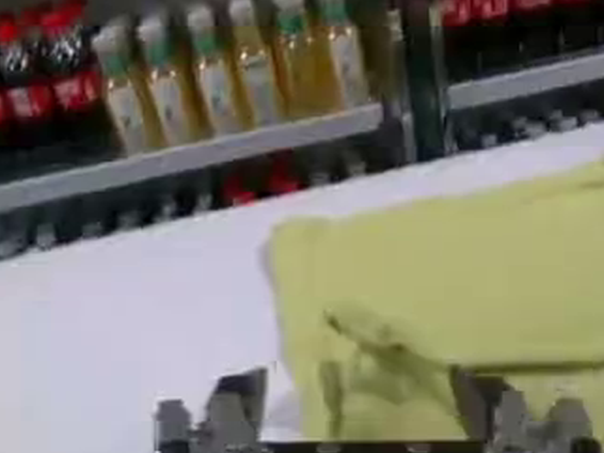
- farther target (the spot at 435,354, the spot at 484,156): The spot at 484,156.
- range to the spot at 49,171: 981 millimeters.
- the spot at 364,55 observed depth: 1017 millimeters.
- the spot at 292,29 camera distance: 985 millimeters.
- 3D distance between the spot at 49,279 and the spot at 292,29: 651 millimeters.
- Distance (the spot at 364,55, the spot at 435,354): 801 millimeters.
